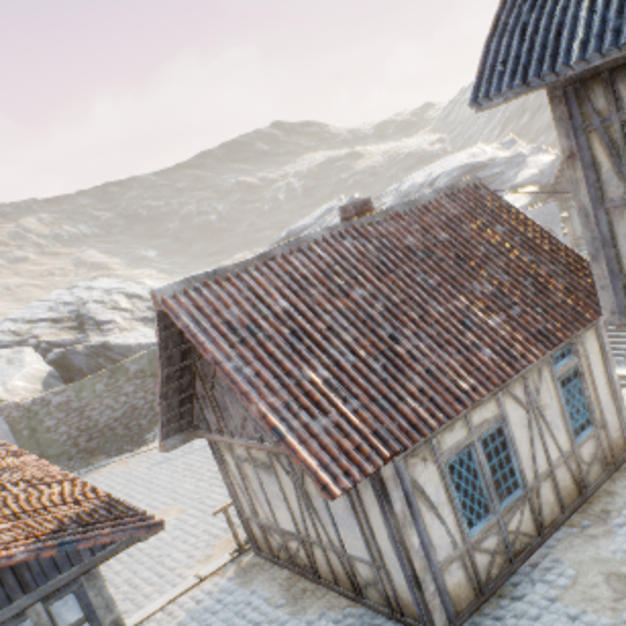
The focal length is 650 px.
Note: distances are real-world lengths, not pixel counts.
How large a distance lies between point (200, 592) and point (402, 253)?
793 cm

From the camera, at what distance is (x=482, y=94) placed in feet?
24.3

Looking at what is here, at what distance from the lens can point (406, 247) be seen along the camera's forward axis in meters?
12.2

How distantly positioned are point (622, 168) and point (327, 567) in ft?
27.3

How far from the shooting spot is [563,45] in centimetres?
656

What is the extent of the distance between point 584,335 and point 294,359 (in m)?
5.55

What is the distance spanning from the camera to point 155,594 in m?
14.1

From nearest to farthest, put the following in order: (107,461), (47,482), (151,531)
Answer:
(151,531)
(47,482)
(107,461)

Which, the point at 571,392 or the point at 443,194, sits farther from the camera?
the point at 443,194

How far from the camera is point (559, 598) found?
912cm

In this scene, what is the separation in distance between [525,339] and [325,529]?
4.70 m

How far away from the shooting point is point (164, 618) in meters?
13.0

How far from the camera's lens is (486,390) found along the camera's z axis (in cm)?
993

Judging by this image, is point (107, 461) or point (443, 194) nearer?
point (443, 194)

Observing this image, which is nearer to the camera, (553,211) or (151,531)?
(151,531)

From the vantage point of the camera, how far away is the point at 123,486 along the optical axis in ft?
73.1

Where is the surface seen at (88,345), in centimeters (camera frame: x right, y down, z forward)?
(-1007, 157, 3192)

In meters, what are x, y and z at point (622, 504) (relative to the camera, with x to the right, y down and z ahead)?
(5.47, 3.37, 10.70)

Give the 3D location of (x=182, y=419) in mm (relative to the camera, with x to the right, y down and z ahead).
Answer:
(-2428, 2078, 13088)

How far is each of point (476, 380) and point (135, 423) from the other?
2172cm

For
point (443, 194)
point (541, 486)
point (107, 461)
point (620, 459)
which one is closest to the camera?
point (541, 486)

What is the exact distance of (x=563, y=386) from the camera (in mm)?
11092

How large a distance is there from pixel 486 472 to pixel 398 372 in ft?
6.88
